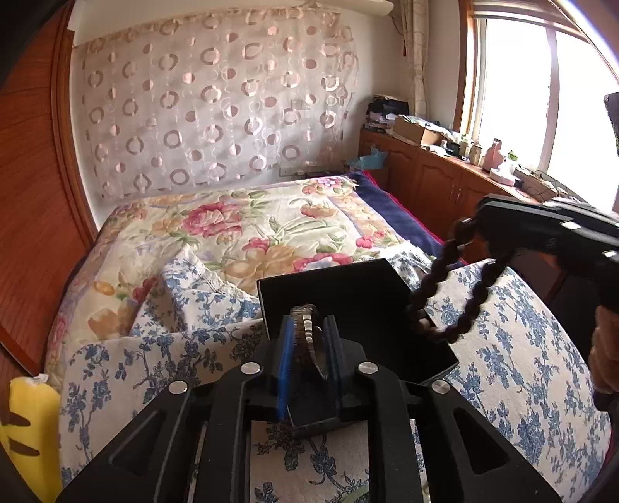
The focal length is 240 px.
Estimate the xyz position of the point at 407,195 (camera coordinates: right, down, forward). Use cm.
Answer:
(73.7, -50.6, 163.5)

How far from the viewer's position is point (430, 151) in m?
1.316

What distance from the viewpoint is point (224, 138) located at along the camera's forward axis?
1.588 metres

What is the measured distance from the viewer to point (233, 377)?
68 mm

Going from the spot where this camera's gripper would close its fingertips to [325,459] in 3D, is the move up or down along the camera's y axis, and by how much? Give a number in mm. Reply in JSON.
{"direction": "down", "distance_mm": 113}

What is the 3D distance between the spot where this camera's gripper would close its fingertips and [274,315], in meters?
0.089

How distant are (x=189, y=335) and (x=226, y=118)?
1815 mm

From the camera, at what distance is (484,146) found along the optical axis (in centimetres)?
116.3

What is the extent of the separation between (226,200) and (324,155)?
1.189 metres

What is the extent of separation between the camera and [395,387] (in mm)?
63

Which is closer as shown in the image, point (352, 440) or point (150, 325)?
point (352, 440)

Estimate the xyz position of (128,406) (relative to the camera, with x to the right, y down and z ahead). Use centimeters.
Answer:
(-16.8, 13.3, 14.2)

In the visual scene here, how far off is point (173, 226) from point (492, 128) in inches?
88.24

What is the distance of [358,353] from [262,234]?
2.710 feet

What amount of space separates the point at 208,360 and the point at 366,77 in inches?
91.31

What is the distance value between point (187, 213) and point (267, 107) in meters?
1.152

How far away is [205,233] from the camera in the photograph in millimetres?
872

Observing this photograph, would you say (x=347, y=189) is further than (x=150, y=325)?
Yes

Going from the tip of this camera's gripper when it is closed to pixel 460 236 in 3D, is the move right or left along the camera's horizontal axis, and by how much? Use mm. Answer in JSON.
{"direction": "right", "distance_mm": 77}

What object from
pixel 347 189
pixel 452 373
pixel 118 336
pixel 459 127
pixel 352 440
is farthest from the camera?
pixel 459 127

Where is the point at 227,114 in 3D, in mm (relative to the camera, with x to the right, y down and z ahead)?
(-618, -1130, 1475)

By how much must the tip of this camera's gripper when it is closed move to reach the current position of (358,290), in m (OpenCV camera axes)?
(0.049, -0.008, 0.101)

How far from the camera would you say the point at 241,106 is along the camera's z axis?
1477 millimetres

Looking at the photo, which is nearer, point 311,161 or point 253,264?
point 253,264

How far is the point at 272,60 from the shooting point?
4.281ft

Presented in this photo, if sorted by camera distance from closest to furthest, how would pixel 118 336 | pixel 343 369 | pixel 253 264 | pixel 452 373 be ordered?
pixel 343 369 < pixel 452 373 < pixel 118 336 < pixel 253 264

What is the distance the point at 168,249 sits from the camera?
2.555ft
